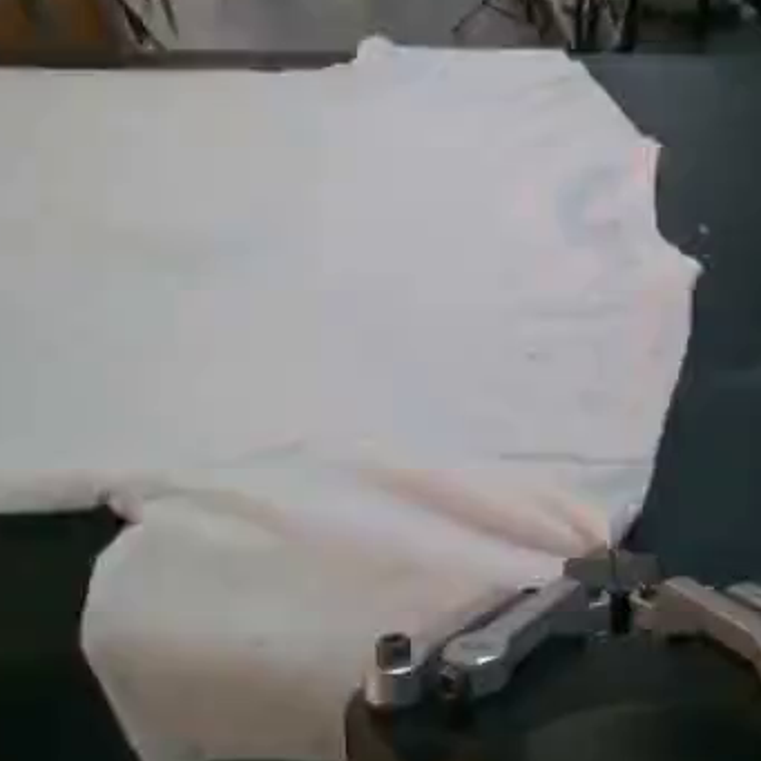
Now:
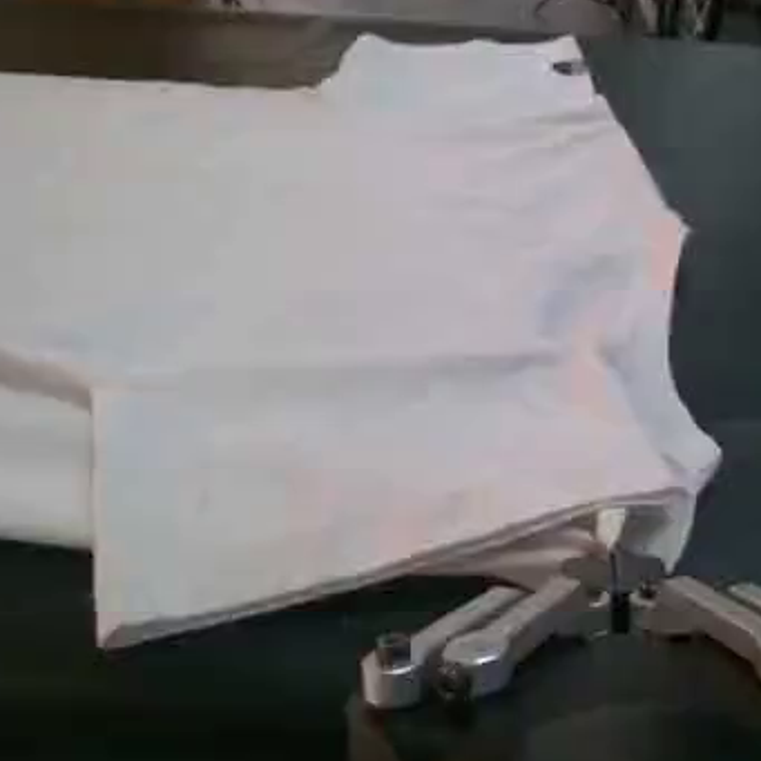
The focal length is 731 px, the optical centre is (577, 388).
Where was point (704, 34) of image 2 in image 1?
[621, 45]
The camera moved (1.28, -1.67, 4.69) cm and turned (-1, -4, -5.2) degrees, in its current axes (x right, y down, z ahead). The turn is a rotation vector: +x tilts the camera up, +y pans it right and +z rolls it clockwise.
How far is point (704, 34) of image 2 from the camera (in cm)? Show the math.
Match in image 1: (621, 45)
Lens distortion: small
Corrected for the turn = (621, 45) rotated by (1, 4, 5.2) degrees = (705, 34)
Disparity in x = 705 - 704 = 1 px, too small to triangulate
Depth by eye: about 211.3 cm
